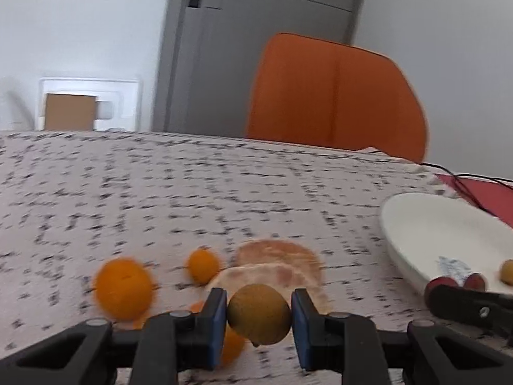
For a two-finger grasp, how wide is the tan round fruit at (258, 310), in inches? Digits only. 1.0
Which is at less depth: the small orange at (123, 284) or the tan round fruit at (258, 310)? tan round fruit
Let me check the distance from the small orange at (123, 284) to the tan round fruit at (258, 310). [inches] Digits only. 4.4
